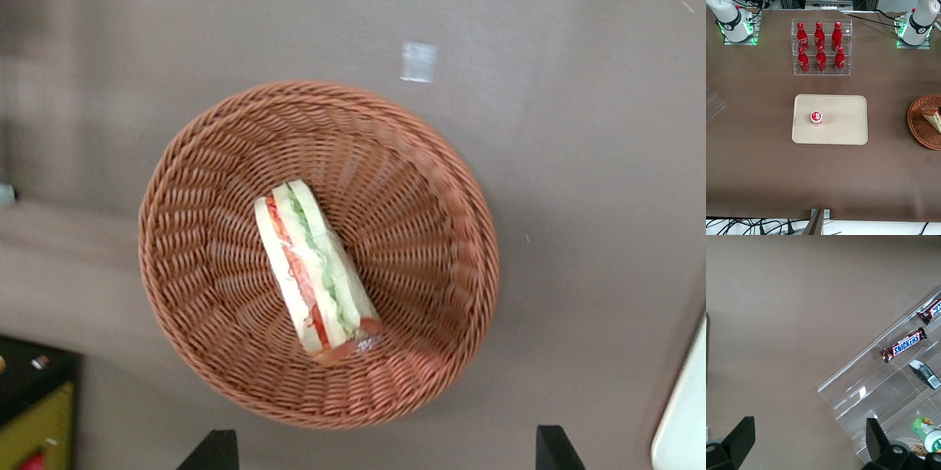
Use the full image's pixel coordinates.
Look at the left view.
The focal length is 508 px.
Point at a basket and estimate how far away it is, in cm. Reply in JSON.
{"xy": [184, 190], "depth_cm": 42.0}
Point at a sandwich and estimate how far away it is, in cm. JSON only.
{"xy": [315, 271], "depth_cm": 37.4}
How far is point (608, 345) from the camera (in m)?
0.48
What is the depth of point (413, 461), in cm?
52.2
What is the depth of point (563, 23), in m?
0.41
